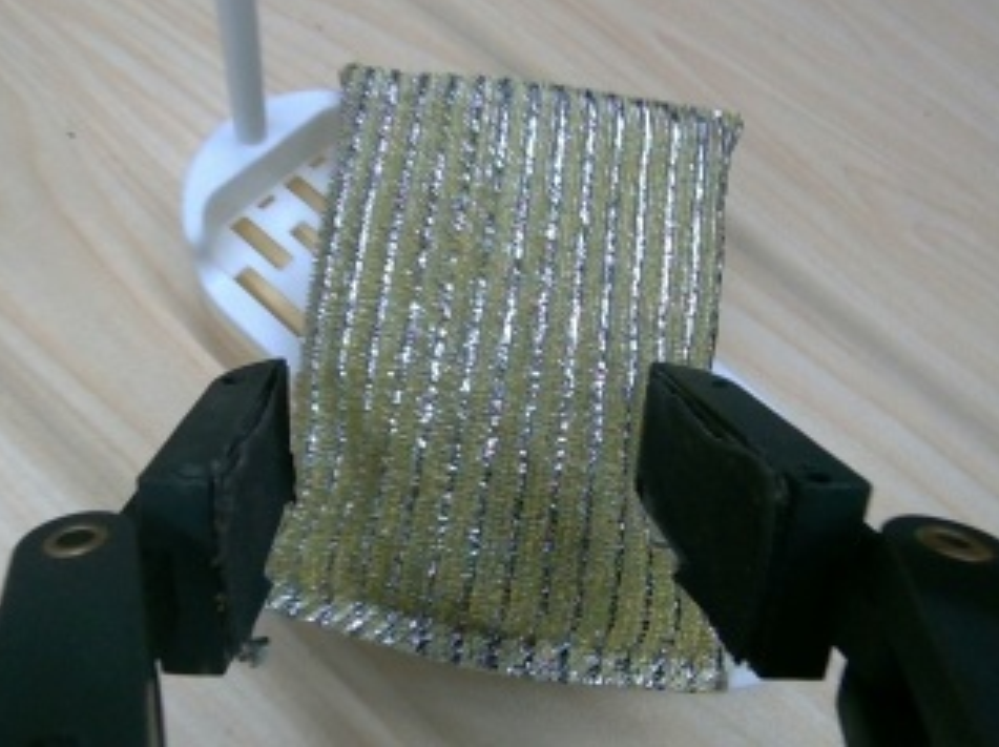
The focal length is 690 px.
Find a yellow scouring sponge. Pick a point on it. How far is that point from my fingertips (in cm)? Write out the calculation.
Where the fingertips would meet: pixel (459, 408), depth ≈ 11.2 cm
Yellow scouring sponge: pixel (512, 335), depth ≈ 13.2 cm
Forward = object depth - fingertip depth = 13.2 - 11.2 = 2.0 cm
Right of the fingertips ≈ 1.2 cm
Down from the fingertips ≈ -1.3 cm
Distance = √(forward² + right² + down²) = √(2.0² + 1.2² + (-1.3)²) = 2.7 cm
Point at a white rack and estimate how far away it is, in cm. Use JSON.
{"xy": [247, 190], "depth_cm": 16.3}
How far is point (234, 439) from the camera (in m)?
0.076
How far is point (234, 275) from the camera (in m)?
0.160
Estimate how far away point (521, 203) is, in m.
0.137
